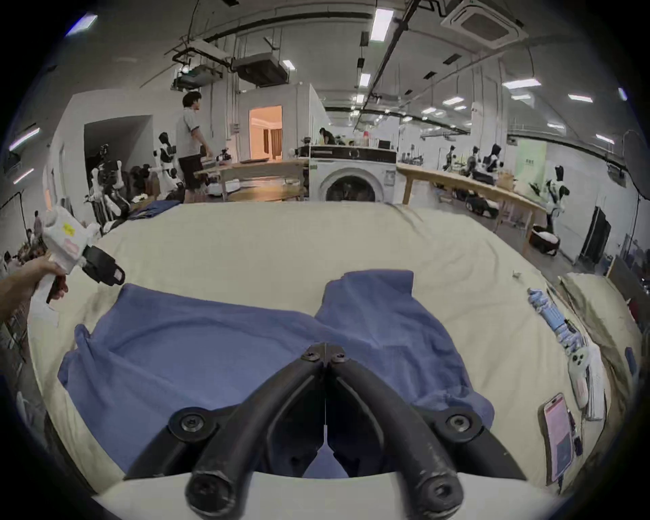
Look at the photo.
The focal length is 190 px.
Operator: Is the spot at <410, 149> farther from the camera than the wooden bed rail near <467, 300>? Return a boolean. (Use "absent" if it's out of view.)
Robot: absent
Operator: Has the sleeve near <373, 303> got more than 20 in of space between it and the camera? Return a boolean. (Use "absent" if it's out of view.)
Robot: False
